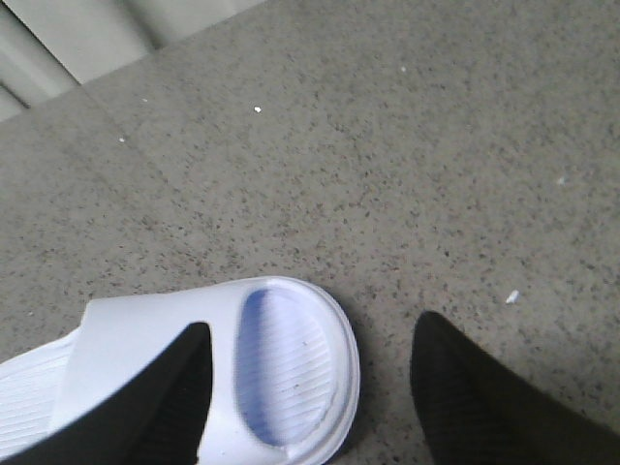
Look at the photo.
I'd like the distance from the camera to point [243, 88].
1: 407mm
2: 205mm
1
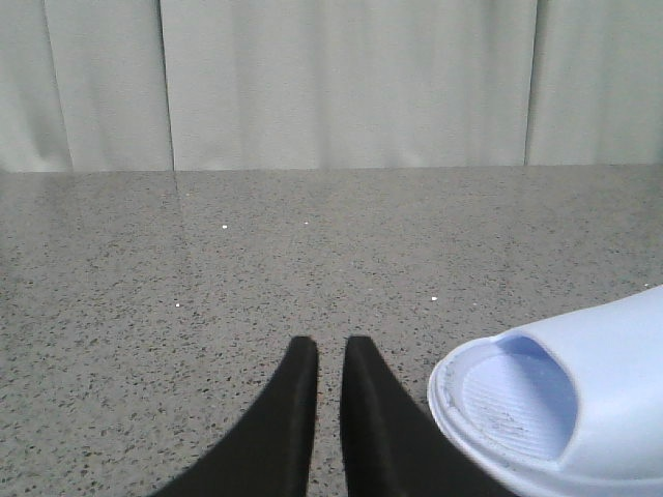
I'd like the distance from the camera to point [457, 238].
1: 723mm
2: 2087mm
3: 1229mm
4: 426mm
4
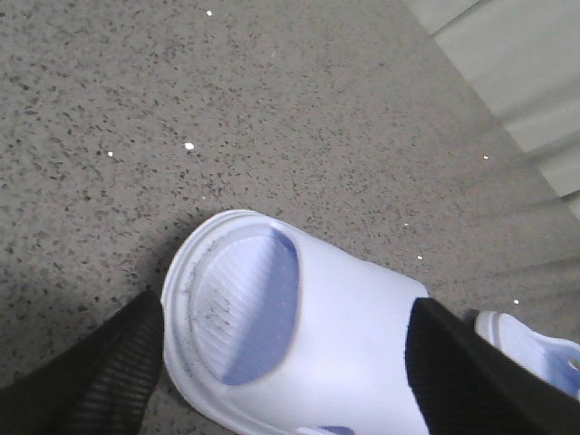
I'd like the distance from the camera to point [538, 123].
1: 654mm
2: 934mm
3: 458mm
1
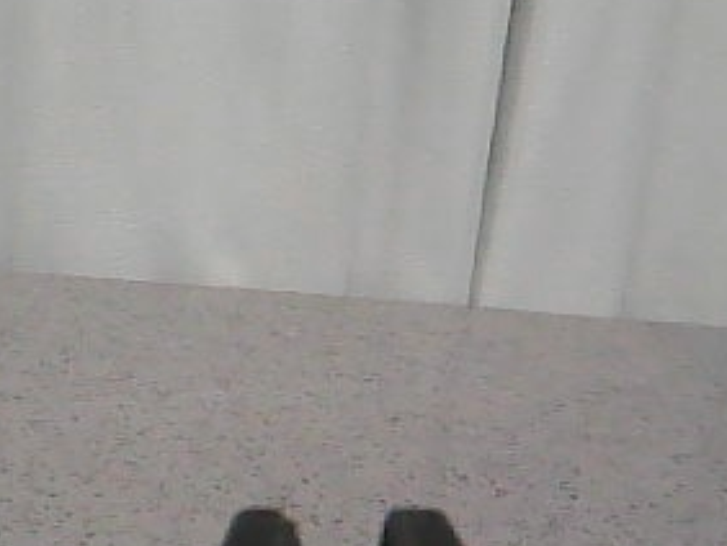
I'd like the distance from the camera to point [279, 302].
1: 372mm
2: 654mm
2
